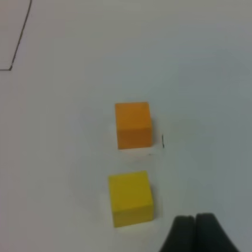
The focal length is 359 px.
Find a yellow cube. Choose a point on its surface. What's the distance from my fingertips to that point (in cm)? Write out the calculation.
Where the fingertips would meet: pixel (187, 232), depth ≈ 12.0 cm
Yellow cube: pixel (130, 198), depth ≈ 36.1 cm
Ahead = object depth − fingertip depth = 36.1 − 12.0 = 24.1 cm
Right of the fingertips ≈ -5.2 cm
Down from the fingertips ≈ 2.6 cm
Straight-line distance = √(ahead² + right² + down²) = √(24.1² + (-5.2)² + 2.6²) = 24.8 cm
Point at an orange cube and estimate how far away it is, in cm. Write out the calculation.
Location: (132, 124)
Edges: (132, 102), (135, 148)
Span in the image = √((135 − 132)² + (148 − 102)²) = 46 px
Real span ≈ 5.6 cm
Depth = focal length × real span ÷ span in the image = 359 × 5.6 ÷ 46 = 43.7 cm
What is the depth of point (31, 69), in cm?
51.5
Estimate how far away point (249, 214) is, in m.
0.410
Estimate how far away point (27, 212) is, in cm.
38.2
